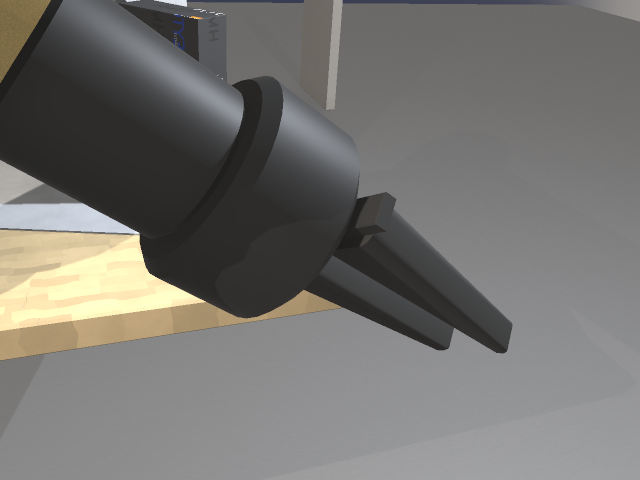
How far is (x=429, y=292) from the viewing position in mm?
251

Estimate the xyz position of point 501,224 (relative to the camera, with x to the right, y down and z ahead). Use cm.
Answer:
(55.0, -4.7, 195.4)

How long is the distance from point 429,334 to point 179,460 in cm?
89.3

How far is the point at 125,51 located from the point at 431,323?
0.198 metres

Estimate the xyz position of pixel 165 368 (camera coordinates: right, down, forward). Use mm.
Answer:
(-310, 258, 1295)

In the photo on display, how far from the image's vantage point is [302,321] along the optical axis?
1462 millimetres

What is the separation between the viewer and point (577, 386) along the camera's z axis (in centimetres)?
132.5

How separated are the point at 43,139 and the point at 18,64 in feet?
0.070

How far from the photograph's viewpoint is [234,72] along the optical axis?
10.741ft

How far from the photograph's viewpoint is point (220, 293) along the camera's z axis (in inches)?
8.69

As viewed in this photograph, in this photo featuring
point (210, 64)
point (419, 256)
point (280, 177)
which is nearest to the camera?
point (280, 177)

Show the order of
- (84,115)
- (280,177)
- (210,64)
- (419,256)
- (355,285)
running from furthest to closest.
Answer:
(210,64), (355,285), (419,256), (280,177), (84,115)

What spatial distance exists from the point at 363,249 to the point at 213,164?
0.060 m

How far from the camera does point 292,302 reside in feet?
1.650

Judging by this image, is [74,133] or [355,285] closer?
[74,133]

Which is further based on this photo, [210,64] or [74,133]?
[210,64]

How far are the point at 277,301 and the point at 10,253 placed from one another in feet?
1.222

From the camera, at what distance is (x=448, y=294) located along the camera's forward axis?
0.258 m

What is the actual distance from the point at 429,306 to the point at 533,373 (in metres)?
1.188

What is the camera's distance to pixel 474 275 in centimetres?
168.4

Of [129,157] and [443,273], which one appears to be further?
[443,273]

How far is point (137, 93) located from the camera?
0.188 metres

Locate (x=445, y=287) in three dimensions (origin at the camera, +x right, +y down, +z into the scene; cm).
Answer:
(5.0, 1.9, 25.6)
